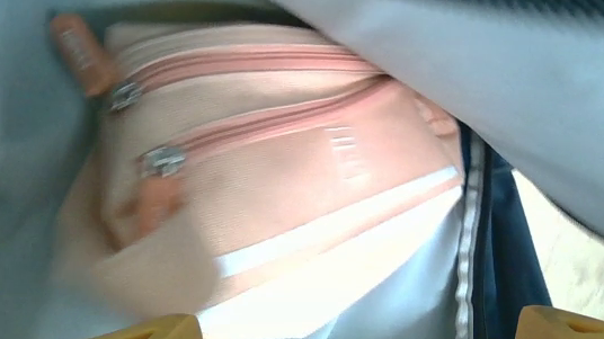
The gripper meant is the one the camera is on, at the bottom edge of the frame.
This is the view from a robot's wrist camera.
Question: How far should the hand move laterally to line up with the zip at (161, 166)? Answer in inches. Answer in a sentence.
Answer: The left-right offset of the zip at (161, 166) with respect to the end effector is 2.6 in left.

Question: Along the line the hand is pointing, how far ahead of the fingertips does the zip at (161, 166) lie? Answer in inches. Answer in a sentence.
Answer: Along where the gripper points, the separation between its tips and the zip at (161, 166) is 2.6 in.

